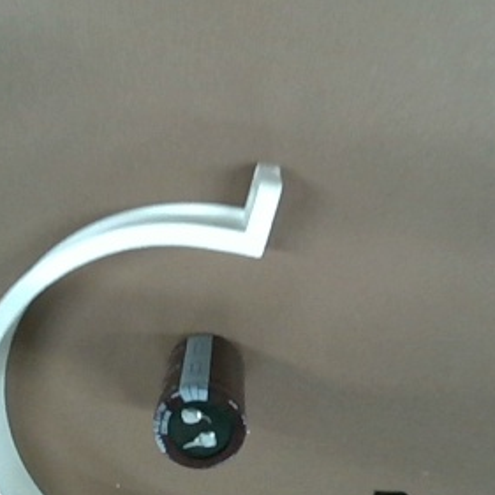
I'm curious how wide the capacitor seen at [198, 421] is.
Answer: ~0.027 meters.
